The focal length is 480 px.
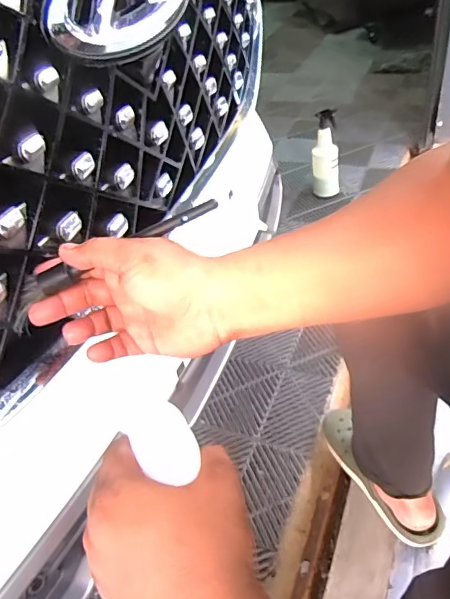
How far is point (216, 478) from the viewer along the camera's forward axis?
27.8cm

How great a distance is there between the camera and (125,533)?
0.261 m

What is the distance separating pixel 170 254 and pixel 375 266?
0.498ft

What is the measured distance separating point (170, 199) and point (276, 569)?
0.674 meters

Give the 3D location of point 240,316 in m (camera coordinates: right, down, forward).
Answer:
(0.012, 0.013, 0.364)

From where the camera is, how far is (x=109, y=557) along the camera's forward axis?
264 millimetres

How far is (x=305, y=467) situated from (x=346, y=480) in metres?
0.087

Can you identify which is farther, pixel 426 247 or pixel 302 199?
pixel 302 199

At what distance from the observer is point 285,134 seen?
221.2cm

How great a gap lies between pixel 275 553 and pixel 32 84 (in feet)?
2.710

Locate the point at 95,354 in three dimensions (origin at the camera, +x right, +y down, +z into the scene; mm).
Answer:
(-103, 44, 390)

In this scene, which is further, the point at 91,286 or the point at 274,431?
the point at 274,431

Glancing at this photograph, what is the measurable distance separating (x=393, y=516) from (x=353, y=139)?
165.9 cm

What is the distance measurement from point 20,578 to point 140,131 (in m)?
0.446

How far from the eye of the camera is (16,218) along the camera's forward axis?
0.370m

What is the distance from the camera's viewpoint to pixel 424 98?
232.7 centimetres

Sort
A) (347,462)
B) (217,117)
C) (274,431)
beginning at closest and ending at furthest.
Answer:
(217,117) < (347,462) < (274,431)

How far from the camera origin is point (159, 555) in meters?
0.248

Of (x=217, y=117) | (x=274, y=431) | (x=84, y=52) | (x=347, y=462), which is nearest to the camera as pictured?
(x=84, y=52)

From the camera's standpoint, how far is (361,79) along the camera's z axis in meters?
2.525

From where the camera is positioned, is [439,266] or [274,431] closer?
[439,266]

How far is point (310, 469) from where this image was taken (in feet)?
3.183

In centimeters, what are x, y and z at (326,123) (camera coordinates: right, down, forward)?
(33.9, -58.5, 158.6)
